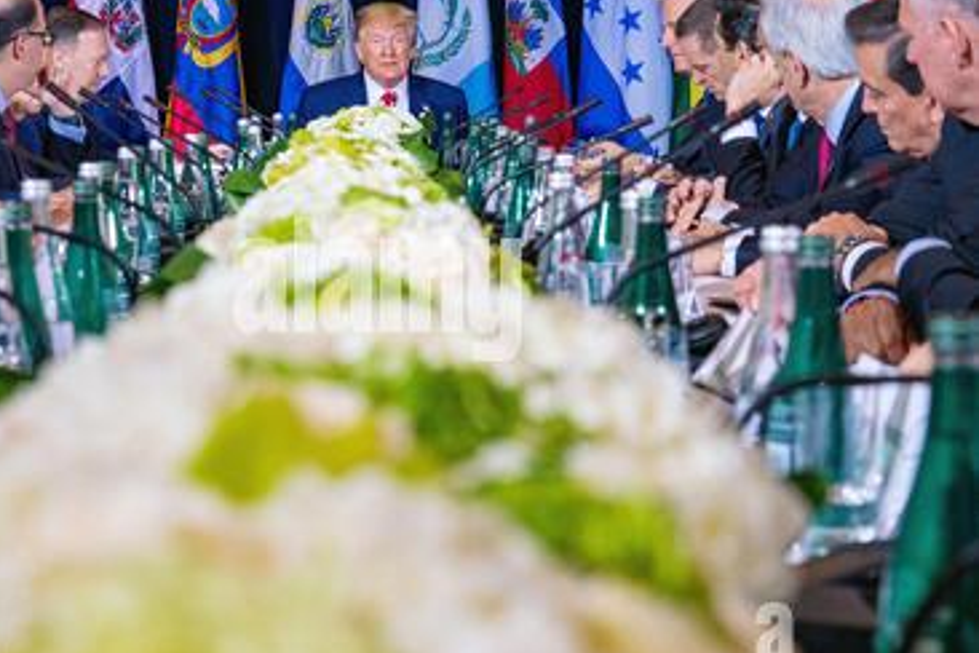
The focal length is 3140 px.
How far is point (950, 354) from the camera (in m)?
3.308
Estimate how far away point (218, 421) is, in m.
2.990
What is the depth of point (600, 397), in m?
3.143
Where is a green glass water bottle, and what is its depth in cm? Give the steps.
Position in the image: (811, 357)
Edge pixels: (806, 488), (817, 236)
Span in pixels = √((817 − 806)² + (488 − 236)²) = 252 px
Actual span ≈ 30.7 cm
Distance from the camera = focal length × actual span / span in pixels = 3140 × 30.7 / 252 = 382.5 cm
